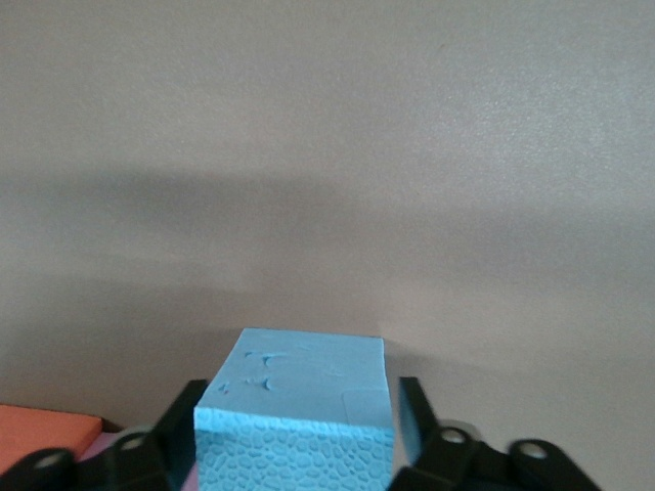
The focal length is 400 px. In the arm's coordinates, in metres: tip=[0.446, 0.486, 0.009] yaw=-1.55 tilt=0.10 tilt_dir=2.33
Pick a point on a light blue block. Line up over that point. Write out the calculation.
Light blue block: at (292, 408)
Spot straight below the gripper: (303, 391)
Gap right in the picture ≈ 0.003 m
Gap up in the picture ≈ 0.022 m (as if seen from straight overhead; perspective puts the point's pixel below the landing spot)
Picture right, in the arm's axes = (cos(yaw), sin(yaw)) = (cos(-1.55), sin(-1.55)) = (0.021, -1.000)
Picture up, in the arm's axes = (-sin(yaw), cos(yaw)) = (1.000, 0.021)
Move = gap right × picture right + gap up × picture up = 0.003 × (0.021, -1.000) + 0.022 × (1.000, 0.021) = (0.022, -0.003) m
Target = tip + move = (0.446, 0.486) + (0.022, -0.003) = (0.468, 0.483) m
Length of the move = √(0.022² + (-0.003)²) = 0.022 m
Lined up before the move (within 0.02 m)? 0.022 ≥ 0.02, so no
